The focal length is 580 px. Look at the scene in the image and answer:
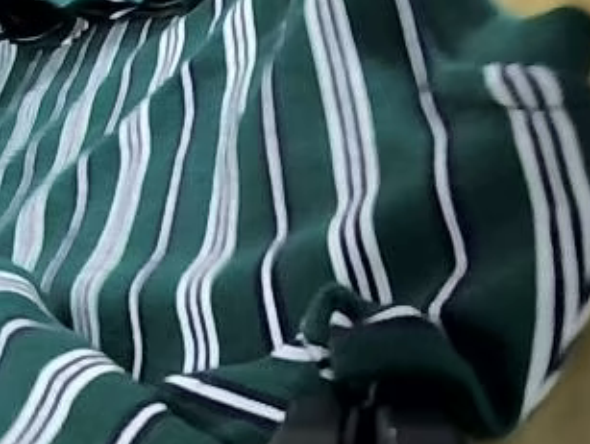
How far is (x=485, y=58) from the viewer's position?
14.4cm

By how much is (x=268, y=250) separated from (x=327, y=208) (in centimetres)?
2.4

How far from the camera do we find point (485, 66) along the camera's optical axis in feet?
0.460

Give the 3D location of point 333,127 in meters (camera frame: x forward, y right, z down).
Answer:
(0.166, 0.011, -0.025)

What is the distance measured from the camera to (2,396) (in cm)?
12.8

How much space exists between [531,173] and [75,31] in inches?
10.08

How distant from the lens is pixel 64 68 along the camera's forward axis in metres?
0.302

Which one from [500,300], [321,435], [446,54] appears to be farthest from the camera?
[446,54]

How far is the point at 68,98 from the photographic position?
0.933 feet

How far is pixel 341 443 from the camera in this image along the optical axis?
0.073m

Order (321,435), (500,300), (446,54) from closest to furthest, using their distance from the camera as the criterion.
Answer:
(321,435) → (500,300) → (446,54)

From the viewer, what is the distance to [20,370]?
0.132 meters

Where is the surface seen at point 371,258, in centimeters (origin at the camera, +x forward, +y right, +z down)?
(12.0, 1.6, 0.8)

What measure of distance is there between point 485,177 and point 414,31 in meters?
0.061

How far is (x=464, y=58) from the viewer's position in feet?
0.486

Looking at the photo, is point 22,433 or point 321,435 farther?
point 22,433

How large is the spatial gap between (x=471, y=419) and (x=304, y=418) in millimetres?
30

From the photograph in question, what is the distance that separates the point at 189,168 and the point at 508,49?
101mm

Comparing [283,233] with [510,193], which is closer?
[510,193]

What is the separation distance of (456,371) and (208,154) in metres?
0.128

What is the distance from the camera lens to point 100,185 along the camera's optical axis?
214mm

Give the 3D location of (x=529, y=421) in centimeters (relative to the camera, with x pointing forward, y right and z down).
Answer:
(9.4, 4.1, 3.4)
